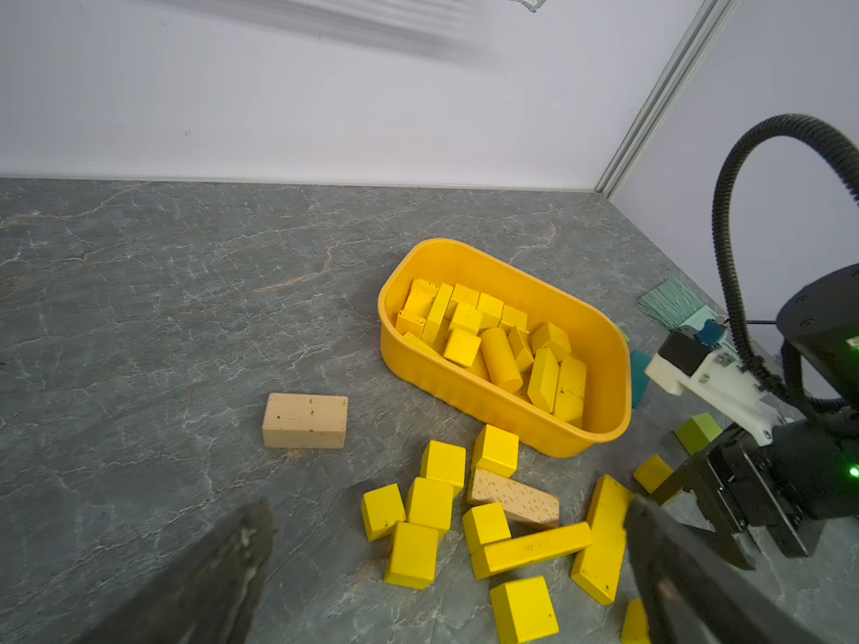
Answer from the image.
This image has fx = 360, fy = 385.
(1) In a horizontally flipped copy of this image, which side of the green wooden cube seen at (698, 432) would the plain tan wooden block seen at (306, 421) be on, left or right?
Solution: right
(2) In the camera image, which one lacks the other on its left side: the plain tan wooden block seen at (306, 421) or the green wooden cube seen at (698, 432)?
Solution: the plain tan wooden block
